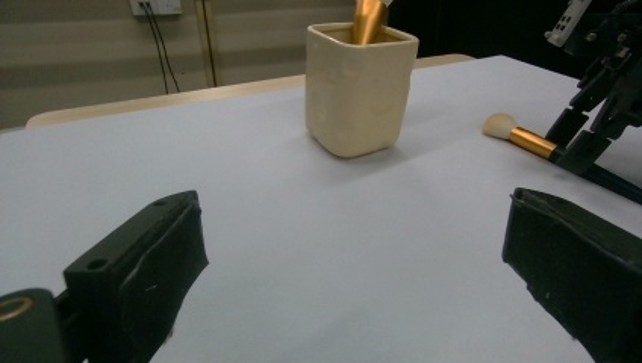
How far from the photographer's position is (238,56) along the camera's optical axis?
4.895 ft

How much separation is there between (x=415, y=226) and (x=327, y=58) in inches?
6.11

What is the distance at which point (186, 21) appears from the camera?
1297 mm

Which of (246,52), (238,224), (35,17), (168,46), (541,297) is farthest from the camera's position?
(246,52)

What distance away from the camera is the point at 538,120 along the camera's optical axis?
0.421 m

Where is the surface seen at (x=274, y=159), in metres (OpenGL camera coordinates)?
(-0.045, 0.021, -0.318)

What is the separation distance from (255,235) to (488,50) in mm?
1323

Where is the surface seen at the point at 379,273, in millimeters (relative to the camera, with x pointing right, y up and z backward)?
(38, -60, -215)

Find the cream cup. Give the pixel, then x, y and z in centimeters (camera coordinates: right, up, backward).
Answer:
(361, 86), at (3.3, 7.9, -27.3)

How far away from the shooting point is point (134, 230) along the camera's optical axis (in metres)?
0.069

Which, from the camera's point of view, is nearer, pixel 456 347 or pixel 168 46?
pixel 456 347

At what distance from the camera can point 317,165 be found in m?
0.312

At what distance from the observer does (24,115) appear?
45.67 inches

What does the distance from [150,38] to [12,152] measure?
1.134 m

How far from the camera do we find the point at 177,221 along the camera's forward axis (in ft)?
0.255

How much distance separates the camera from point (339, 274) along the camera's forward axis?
0.697 ft

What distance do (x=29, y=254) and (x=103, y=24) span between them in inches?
49.47

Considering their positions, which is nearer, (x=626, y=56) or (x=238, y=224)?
(x=238, y=224)
